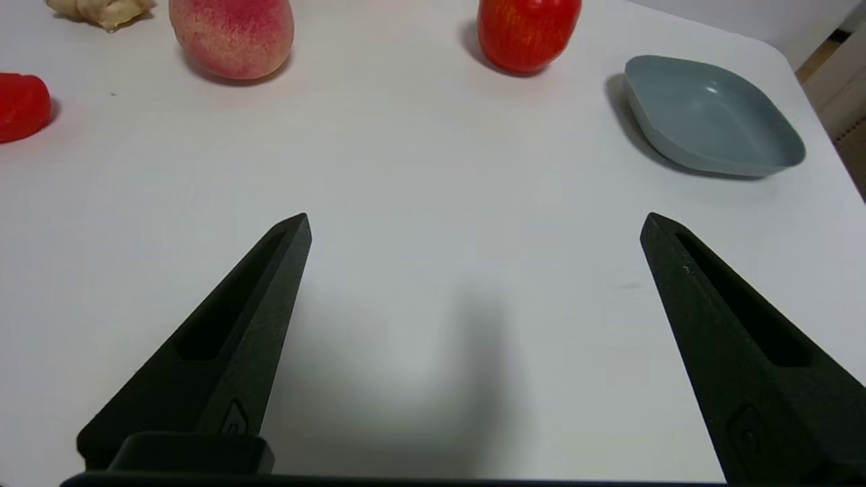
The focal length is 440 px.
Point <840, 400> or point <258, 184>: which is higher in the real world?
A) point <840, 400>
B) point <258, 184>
A)
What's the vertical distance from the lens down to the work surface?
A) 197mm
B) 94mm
A)
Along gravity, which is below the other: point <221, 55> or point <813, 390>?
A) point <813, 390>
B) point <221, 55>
B)
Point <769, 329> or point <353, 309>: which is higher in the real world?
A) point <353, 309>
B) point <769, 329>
B)
